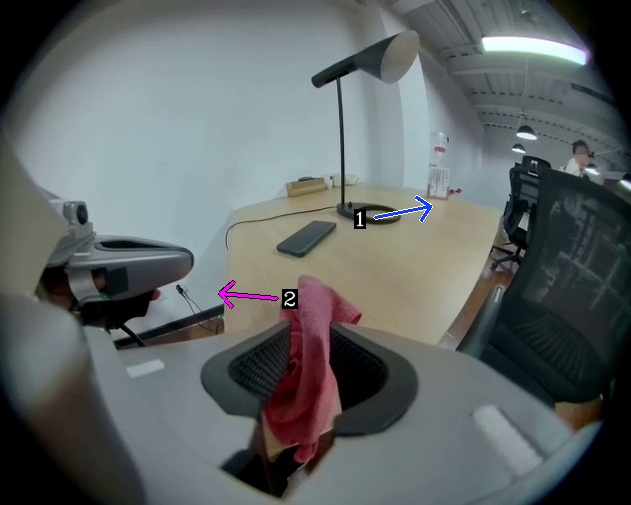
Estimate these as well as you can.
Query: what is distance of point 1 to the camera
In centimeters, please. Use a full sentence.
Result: Point 1 has a depth from the camera of 46.8 cm.
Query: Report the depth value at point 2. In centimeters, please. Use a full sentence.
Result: In this image, the depth of point 2 is roughly 101.9 cm.
